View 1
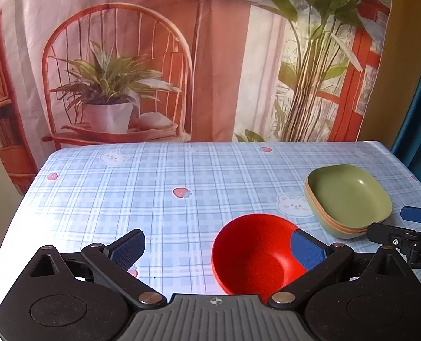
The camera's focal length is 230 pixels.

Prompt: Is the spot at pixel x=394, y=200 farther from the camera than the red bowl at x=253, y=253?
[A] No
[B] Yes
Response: [B]

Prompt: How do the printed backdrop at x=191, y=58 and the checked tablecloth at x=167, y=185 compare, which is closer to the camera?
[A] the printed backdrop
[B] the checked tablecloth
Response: [B]

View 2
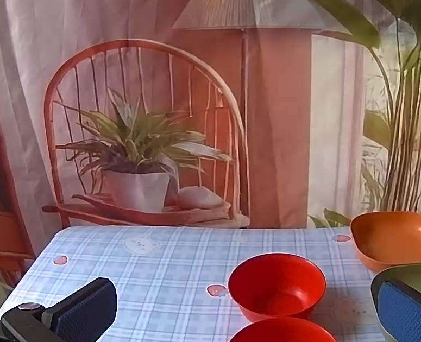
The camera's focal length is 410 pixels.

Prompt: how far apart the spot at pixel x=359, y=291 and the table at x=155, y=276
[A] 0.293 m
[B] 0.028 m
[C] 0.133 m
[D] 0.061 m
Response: [A]

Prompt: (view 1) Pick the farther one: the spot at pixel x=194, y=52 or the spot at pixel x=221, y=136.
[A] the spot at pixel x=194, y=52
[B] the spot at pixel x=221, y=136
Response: [B]

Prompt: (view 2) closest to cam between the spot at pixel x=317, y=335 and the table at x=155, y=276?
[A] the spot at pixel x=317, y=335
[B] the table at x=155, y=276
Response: [A]

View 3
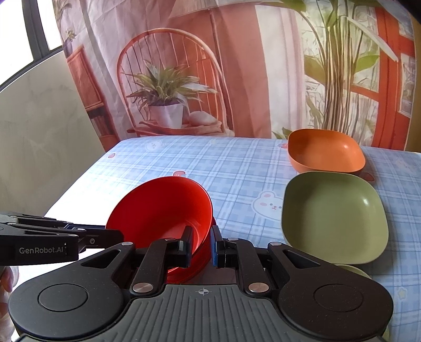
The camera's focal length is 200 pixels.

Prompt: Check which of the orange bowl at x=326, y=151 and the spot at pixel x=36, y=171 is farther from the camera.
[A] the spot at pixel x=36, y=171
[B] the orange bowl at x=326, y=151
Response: [A]

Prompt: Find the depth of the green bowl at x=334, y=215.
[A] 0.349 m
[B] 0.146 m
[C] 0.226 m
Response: [C]

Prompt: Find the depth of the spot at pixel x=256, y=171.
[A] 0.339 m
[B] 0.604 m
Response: [A]

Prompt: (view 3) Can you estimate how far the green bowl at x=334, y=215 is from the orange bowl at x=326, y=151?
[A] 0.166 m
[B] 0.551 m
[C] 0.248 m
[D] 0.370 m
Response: [A]

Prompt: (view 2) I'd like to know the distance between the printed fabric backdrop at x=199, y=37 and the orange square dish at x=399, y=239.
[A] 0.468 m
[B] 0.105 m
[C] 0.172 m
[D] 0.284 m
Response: [A]

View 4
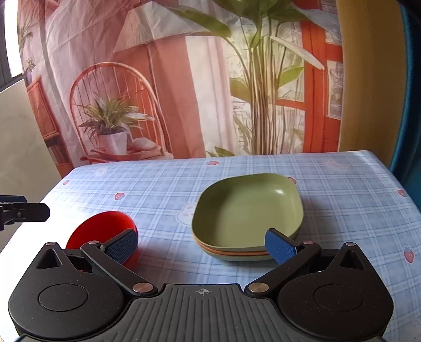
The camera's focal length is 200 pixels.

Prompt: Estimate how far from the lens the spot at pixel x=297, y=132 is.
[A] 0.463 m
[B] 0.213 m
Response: [A]

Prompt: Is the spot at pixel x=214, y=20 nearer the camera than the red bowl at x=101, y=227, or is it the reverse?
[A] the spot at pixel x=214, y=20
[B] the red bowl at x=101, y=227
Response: [B]

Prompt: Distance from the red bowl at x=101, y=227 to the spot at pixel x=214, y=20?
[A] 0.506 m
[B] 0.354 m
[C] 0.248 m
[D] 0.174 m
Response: [A]

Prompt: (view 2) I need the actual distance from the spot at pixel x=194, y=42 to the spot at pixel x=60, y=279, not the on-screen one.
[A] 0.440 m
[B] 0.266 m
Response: [A]

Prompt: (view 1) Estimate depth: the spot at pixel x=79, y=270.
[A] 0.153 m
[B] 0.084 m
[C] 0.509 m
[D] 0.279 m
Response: [B]

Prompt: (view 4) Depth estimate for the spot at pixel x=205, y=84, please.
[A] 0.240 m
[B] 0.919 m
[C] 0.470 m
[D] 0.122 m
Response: [C]

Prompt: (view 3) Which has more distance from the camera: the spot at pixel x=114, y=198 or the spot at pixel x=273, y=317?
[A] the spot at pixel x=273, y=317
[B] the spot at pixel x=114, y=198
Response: [B]

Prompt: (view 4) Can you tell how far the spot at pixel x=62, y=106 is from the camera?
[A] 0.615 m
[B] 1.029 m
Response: [A]

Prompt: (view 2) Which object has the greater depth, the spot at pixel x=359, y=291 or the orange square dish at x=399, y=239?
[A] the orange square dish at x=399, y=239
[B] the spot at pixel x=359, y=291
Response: [A]

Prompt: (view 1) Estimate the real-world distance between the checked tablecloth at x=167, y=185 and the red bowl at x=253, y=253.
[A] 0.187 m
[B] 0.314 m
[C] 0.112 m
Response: [A]

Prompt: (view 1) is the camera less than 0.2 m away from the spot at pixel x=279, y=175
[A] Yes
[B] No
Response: [B]

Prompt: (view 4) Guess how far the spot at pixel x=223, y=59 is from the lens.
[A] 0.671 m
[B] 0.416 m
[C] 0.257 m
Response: [B]

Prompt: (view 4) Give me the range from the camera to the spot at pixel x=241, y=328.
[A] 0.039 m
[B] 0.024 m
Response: [A]

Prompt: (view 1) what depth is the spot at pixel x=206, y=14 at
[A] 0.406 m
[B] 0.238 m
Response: [A]

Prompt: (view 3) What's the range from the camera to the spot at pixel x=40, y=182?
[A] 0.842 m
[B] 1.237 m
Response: [A]

